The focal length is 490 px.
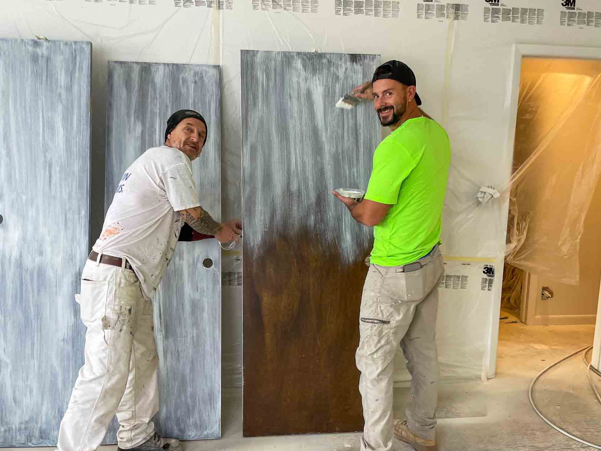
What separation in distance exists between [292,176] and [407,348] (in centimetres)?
97

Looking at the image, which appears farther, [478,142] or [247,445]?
[478,142]

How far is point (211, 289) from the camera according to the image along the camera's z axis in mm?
2344

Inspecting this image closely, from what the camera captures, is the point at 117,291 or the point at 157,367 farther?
the point at 157,367

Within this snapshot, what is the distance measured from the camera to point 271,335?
92.5 inches

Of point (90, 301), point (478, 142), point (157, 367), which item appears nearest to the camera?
point (90, 301)

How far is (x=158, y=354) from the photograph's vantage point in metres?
2.28

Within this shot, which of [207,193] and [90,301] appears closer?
[90,301]

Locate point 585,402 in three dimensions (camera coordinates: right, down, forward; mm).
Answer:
(1609, 1000, 2740)

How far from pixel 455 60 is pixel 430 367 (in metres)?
1.66

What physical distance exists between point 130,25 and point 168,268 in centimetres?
123

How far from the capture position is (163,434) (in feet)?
7.50

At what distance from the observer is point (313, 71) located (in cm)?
239

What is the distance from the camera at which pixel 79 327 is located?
2.22 metres

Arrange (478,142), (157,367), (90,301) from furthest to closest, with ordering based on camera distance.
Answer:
(478,142) → (157,367) → (90,301)

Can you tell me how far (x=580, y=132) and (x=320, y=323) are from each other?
6.08 ft

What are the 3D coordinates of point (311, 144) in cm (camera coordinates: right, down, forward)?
(5, -39, 237)

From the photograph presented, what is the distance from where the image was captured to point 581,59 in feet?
9.25

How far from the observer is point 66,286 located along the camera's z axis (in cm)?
222

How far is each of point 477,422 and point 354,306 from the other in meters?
0.91

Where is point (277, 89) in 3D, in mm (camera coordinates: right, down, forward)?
(-112, -653, 2361)

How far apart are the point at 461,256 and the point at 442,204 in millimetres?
871

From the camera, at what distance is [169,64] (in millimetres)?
2363
